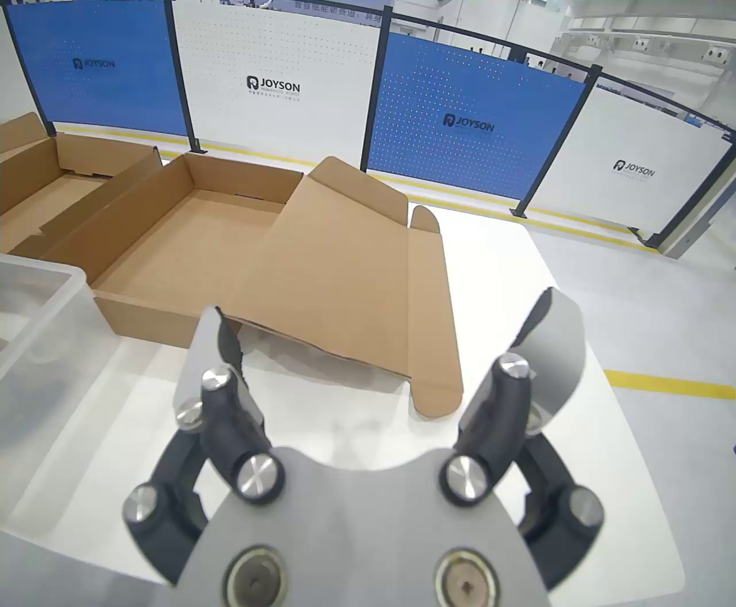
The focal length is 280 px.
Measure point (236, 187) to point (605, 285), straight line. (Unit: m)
That's roughly 2.34 meters.

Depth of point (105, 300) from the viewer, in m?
That's 0.25 meters.

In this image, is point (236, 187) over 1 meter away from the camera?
no

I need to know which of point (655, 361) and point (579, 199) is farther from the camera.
It would be point (579, 199).

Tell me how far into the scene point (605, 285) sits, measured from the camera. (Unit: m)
About 1.86 meters from the camera.

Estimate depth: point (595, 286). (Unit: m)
It's roughly 1.84 meters from the lens.

